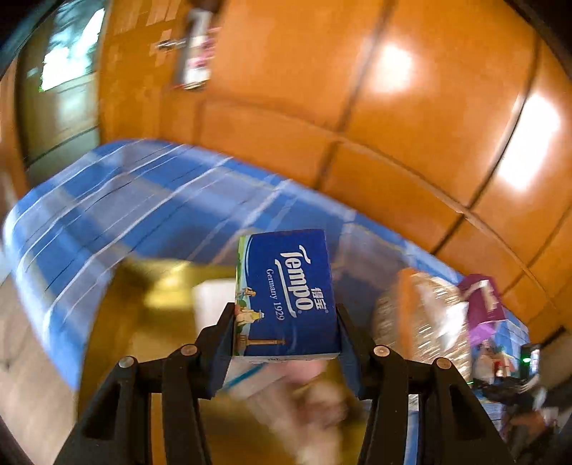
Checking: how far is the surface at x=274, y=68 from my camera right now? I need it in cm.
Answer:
37.9 cm
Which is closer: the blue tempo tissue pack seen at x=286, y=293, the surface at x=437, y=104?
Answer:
the blue tempo tissue pack seen at x=286, y=293
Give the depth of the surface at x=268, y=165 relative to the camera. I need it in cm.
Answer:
55.1 cm
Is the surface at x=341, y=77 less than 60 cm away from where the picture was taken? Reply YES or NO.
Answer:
YES
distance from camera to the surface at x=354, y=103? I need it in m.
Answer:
0.381 m
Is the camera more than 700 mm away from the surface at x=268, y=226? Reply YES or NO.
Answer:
NO
